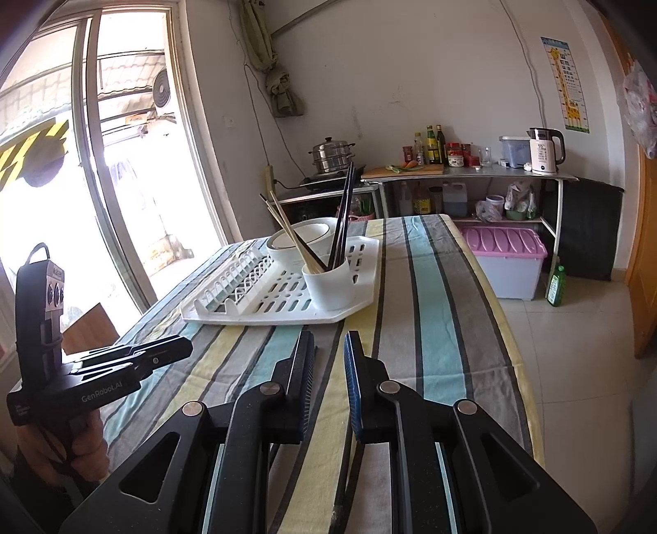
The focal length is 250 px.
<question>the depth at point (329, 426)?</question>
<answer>21.0 cm</answer>
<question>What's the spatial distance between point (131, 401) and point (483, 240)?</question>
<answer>155.8 cm</answer>
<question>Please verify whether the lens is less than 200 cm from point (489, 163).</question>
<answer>yes</answer>
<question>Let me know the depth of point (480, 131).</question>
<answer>116.5 cm</answer>
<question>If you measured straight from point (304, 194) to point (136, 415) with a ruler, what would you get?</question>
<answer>140.4 cm</answer>
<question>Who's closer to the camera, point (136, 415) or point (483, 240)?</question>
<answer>point (136, 415)</answer>
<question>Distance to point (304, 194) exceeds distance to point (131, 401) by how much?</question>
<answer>119.3 cm</answer>
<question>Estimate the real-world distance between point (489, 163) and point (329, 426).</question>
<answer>156.9 cm</answer>
